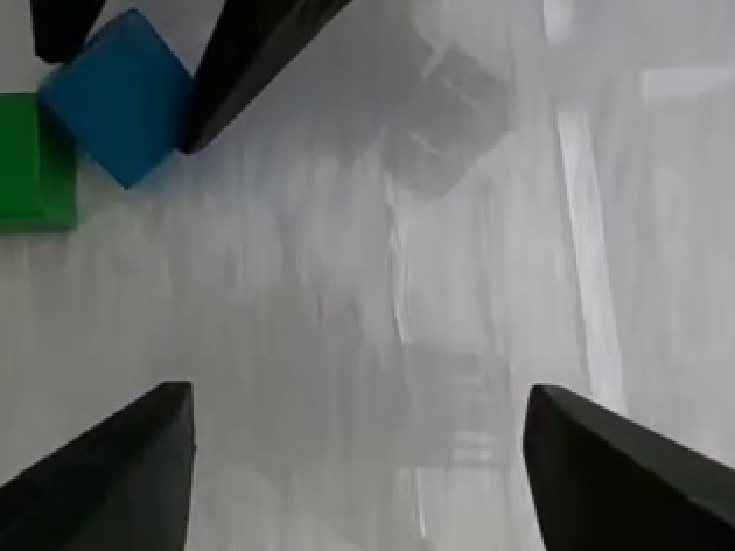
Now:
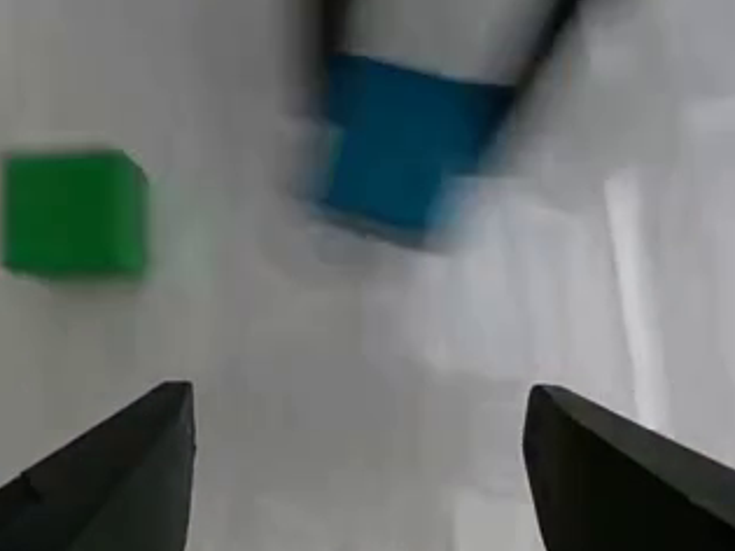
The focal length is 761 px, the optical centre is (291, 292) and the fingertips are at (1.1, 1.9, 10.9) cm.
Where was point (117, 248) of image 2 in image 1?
[42, 201]
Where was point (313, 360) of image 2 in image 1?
[252, 322]
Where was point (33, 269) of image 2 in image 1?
out of view
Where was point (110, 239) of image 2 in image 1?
[34, 191]
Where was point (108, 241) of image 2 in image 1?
[32, 194]
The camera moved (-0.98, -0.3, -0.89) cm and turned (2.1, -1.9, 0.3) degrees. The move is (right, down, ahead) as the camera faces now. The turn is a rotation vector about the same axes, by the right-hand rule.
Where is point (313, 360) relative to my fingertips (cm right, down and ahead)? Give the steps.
Same point in image 1: (252, 322)
Lens distortion: small
Corrected for the turn = (252, 322) rotated by (-2.1, 1.9, -0.3) degrees = (277, 350)
Parallax in x = 277 - 313 = -36 px
Pixels from centre = 277 - 291 = -14 px
Depth = (focal length * move right - pixels from centre * move ahead) / parallax = (761 * (-0.98) - (-14) * (-0.89)) / (-36) = (-745.78 - 12.46) / (-36) = -758.24 / (-36) = 21.1 cm
Right of the camera = (x - centre x) * depth / focal length = (313 - 291) * 21.1 / 761 = 0.6 cm
Down from the camera = (y - centre y) * depth / focal length = (360 - 292) * 21.1 / 761 = 1.9 cm
Offset = (right, down, depth) - fingertips = (0.6, 1.9, 21.1) - (1.1, 1.9, 10.9) = (-0.5, 0.0, 10.2) cm
Between the fingers? no
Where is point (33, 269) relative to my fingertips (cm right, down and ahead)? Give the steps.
Same point in image 1: out of view, so can't triangulate
Depth: about 18.8 cm
Right of the camera = (x - centre x) * depth / focal length = (33 - 291) * 18.8 / 761 = -6.4 cm
Down from the camera = (y - centre y) * depth / focal length = (269 - 292) * 18.8 / 761 = -0.6 cm
Offset = (right, down, depth) - fingertips = (-6.4, -0.6, 18.8) - (1.1, 1.9, 10.9) = (-7.5, -2.5, 7.9) cm
Between the fingers? no
